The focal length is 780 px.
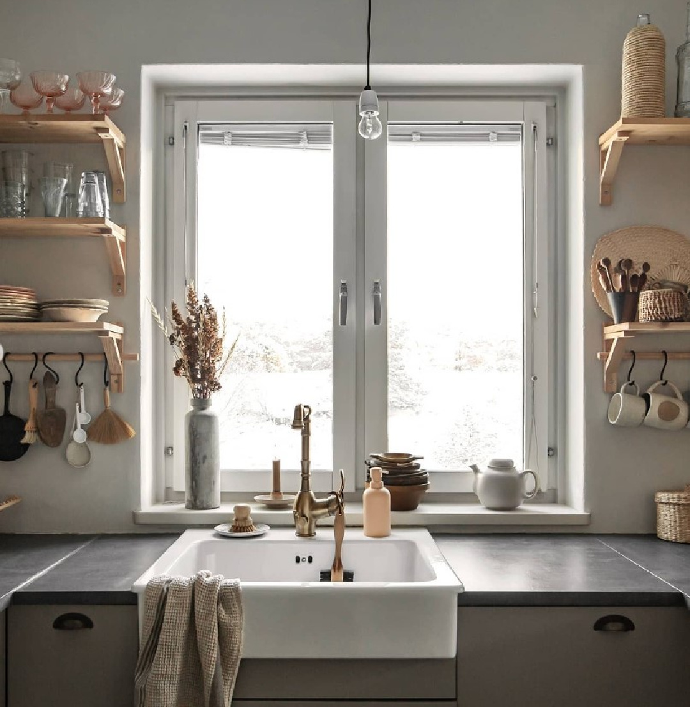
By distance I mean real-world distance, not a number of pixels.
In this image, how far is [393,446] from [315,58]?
3.95 feet

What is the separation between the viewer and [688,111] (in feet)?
7.14

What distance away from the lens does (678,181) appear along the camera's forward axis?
7.65 ft

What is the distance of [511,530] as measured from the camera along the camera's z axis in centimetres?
231

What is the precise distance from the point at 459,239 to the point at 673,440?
89 cm

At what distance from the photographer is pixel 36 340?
2318mm

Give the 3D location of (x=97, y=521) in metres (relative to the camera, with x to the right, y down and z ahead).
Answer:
(-0.73, 0.50, 2.31)

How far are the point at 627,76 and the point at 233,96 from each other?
1187 mm

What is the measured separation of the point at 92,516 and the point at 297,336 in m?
0.82

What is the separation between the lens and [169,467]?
8.13 ft

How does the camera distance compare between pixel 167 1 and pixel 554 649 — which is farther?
pixel 167 1

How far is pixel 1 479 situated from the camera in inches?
90.8

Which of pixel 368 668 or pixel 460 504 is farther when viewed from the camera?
pixel 460 504

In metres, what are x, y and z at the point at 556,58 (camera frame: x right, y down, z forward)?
(0.63, -0.87, 2.31)

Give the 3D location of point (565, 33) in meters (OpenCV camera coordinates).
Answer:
(0.65, -0.95, 2.31)

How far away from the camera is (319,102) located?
8.11ft

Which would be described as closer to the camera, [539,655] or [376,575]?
[539,655]

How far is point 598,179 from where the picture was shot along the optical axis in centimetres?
231

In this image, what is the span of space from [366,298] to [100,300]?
803 mm

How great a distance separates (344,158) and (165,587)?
142 centimetres

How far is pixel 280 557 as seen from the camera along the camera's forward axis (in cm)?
215
